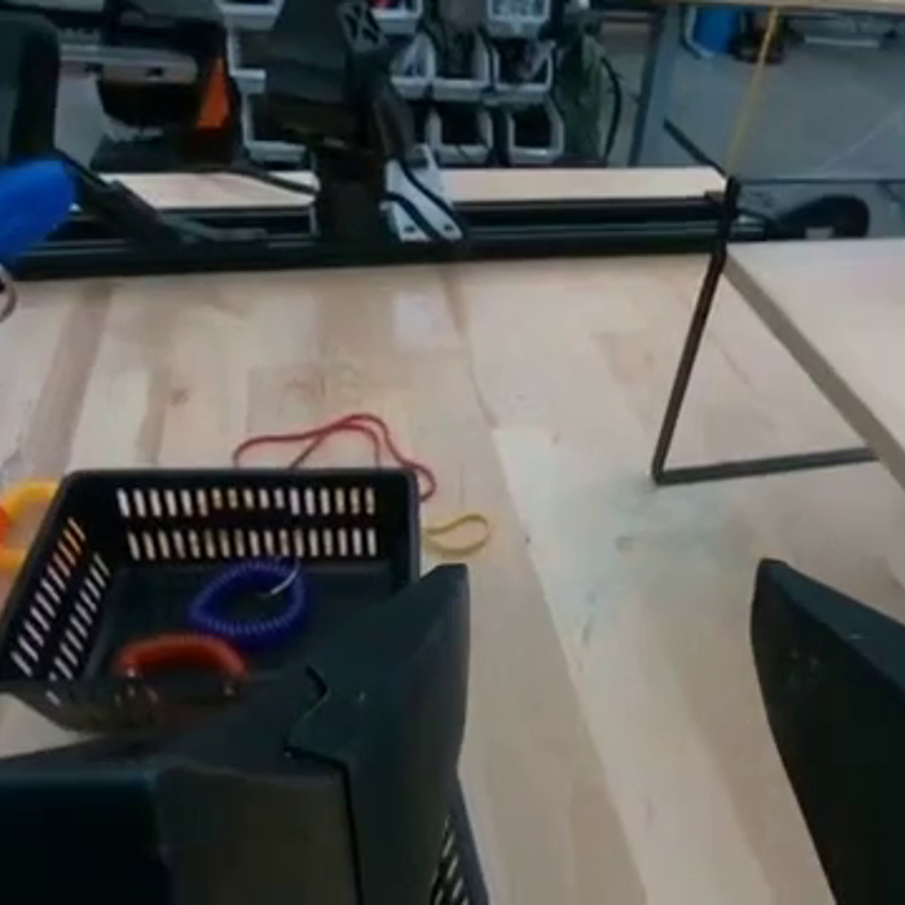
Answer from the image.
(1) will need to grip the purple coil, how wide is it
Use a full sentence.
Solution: The purple coil is roughly 5.0 centimeters across.
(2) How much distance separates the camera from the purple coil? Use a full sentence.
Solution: Relative to the camera, the purple coil sits at a depth of 38.0 centimeters.
